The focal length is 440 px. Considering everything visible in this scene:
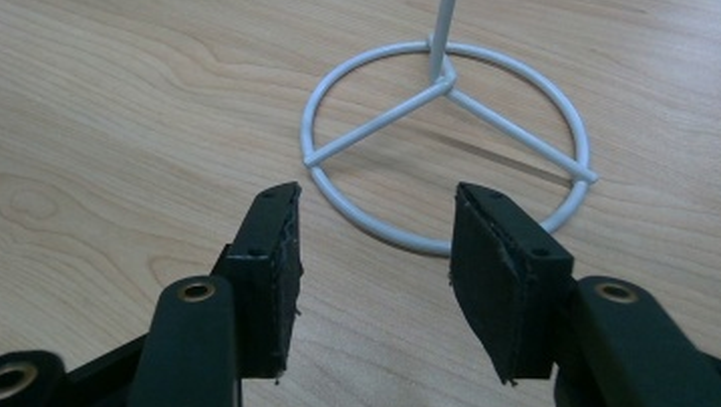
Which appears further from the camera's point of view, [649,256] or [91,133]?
[91,133]

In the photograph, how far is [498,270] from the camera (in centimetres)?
8.2

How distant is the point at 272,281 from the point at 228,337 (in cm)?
1.7

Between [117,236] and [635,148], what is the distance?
23.6cm

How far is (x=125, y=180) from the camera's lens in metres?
0.192

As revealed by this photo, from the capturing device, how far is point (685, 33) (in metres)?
0.267

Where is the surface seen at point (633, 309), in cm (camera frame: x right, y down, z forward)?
(4.0, 1.5, 6.6)

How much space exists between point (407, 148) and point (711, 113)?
15.7 centimetres

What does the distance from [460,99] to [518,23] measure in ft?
0.340

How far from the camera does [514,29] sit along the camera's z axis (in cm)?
26.6

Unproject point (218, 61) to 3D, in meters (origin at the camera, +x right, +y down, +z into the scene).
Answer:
(-0.081, -0.081, 0.243)

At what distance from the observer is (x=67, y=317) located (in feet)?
0.511

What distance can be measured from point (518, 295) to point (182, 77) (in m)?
0.219

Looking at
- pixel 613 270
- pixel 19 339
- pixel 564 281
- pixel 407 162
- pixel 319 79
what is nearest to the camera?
pixel 564 281

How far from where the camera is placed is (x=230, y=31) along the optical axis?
0.854 feet

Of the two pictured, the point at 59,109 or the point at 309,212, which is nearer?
the point at 309,212

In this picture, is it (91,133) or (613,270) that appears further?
(91,133)

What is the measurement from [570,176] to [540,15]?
13.3cm

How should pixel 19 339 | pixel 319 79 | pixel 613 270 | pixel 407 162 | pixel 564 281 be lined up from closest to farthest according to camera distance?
1. pixel 564 281
2. pixel 19 339
3. pixel 613 270
4. pixel 407 162
5. pixel 319 79

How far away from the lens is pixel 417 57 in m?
0.247

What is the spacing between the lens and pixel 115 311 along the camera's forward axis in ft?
0.517

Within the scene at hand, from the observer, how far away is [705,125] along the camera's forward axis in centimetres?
22.2

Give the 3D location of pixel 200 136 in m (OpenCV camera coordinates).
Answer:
(-0.078, -0.033, 0.209)
